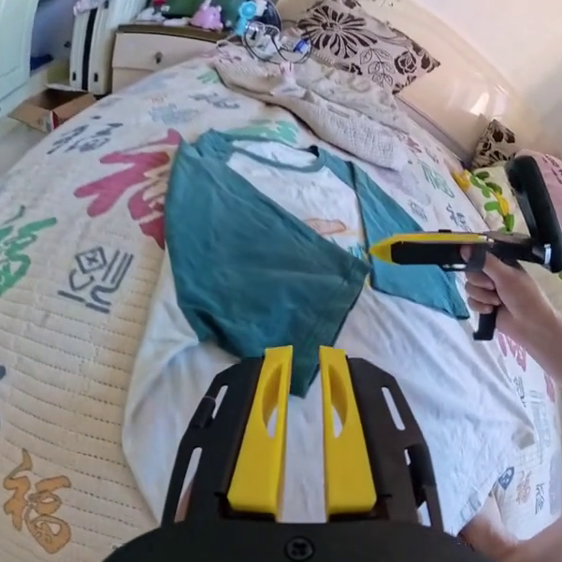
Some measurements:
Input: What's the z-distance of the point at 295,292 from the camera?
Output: 247 mm.
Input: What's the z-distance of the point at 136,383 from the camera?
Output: 159 mm.
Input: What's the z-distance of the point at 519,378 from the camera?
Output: 341 mm.
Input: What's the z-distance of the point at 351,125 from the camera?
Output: 488 mm.
